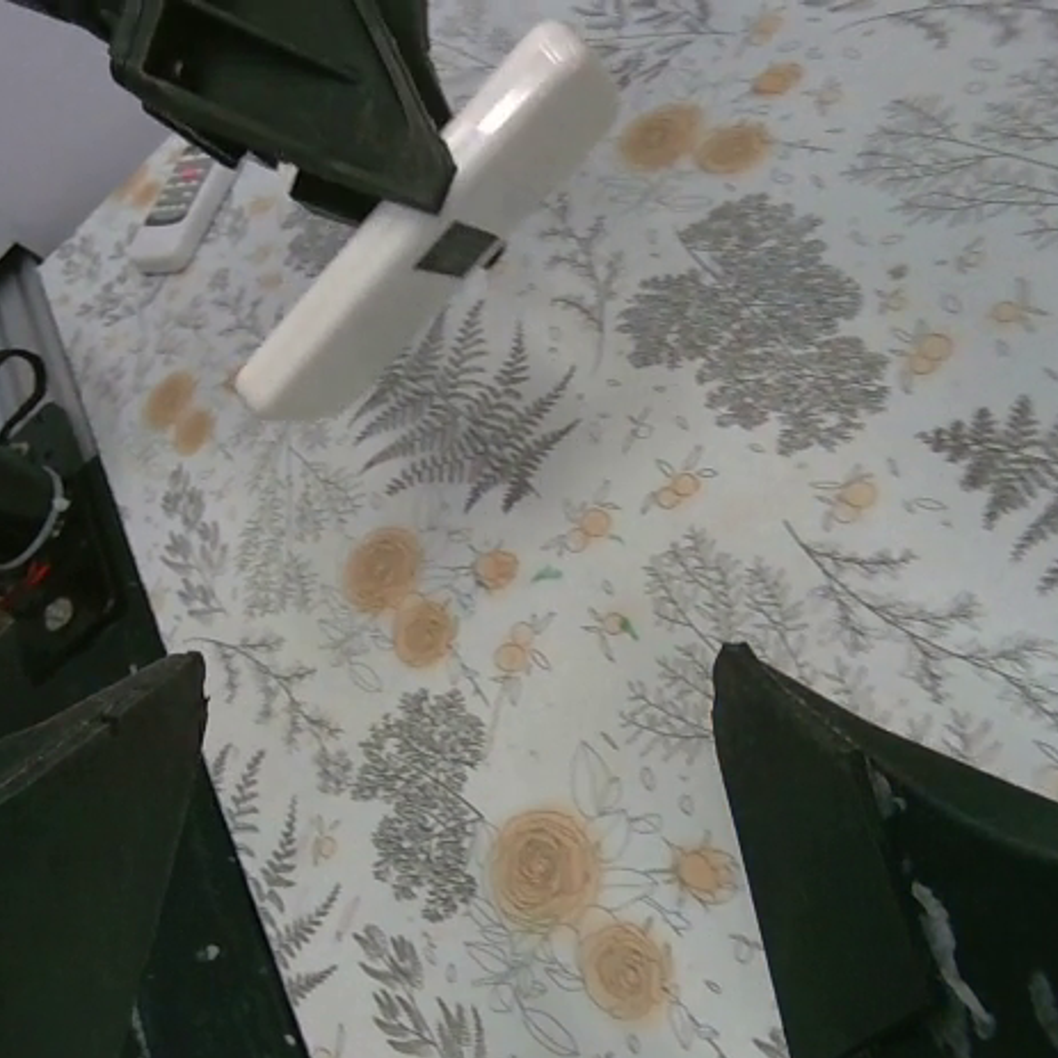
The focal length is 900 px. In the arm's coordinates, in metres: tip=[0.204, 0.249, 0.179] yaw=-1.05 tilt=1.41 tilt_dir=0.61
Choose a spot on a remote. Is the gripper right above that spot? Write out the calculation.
Remote: pixel (544, 108)
Where the gripper would land: (723, 854)
Offset right in the picture ~ 0.019 m, after correcting for the viewing angle (in raw pixels, the point is left of the landing spot)
Offset up in the picture ~ 0.147 m
Picture right, in the arm's axes = (cos(yaw), sin(yaw)) = (cos(-1.05), sin(-1.05)) = (0.498, -0.867)
Picture up, in the arm's axes = (-sin(yaw), cos(yaw)) = (0.867, 0.498)
Move = offset right * picture right + offset up * picture up = 0.019 * (0.498, -0.867) + 0.147 * (0.867, 0.498) = (0.137, 0.057) m
Goal = tip + move = (0.204, 0.249) + (0.137, 0.057) = (0.341, 0.306) m
Length of the move = sqrt(0.137**2 + 0.057**2) = 0.148 m
Lined up (within 0.02 m)? 0.148 >= 0.02, so no
